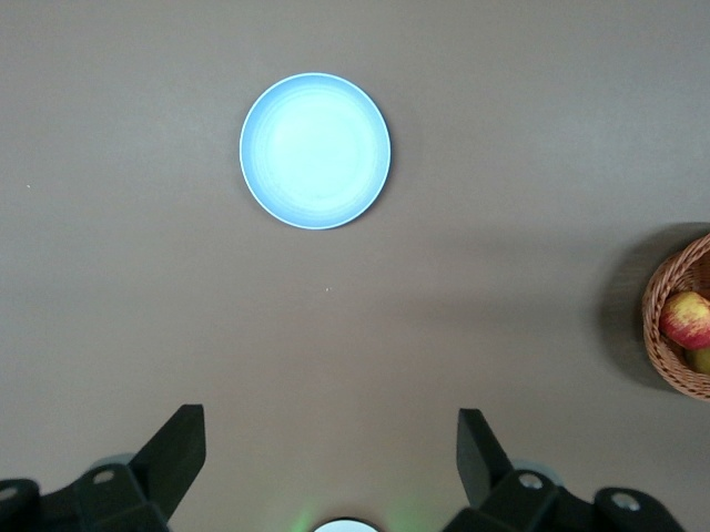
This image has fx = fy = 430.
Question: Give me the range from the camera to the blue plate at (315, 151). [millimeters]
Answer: Close to 579 mm.

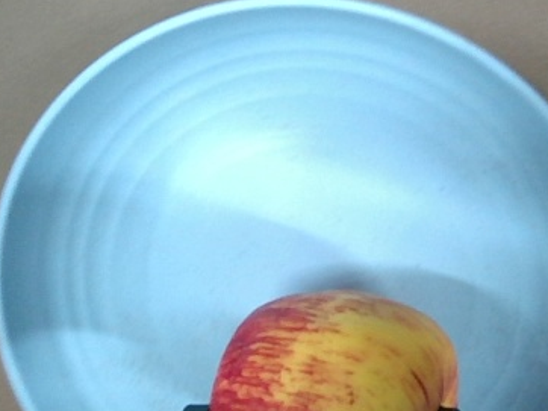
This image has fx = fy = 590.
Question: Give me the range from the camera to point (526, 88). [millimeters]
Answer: Close to 156 mm.

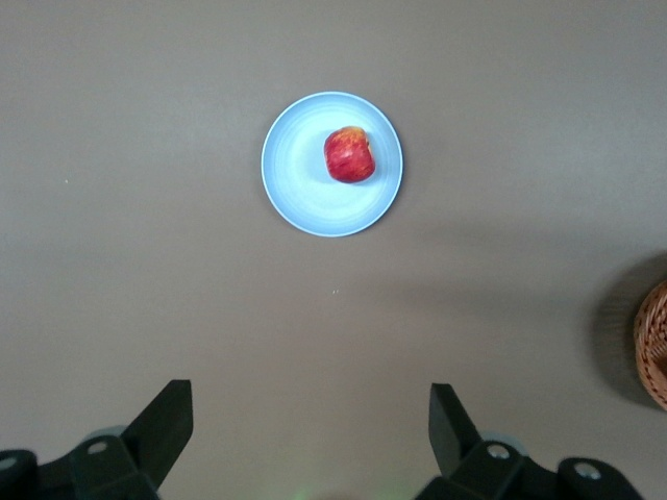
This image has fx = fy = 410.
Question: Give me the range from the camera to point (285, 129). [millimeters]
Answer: Close to 571 mm.

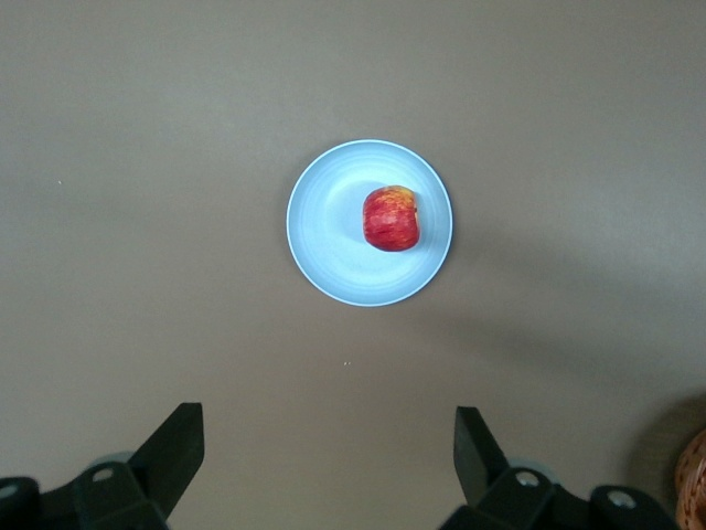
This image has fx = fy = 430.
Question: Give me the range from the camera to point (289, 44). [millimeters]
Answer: Close to 509 mm.

